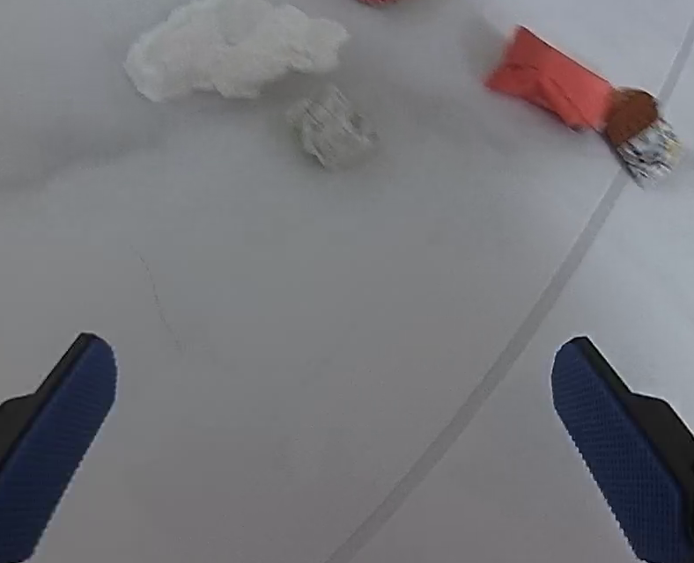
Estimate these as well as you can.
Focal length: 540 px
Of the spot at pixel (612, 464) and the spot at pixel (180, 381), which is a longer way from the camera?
the spot at pixel (180, 381)
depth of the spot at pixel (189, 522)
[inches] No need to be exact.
8 in
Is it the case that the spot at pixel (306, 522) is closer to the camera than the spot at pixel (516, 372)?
yes
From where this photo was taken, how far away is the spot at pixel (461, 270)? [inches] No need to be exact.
10 in
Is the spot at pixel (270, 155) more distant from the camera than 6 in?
yes
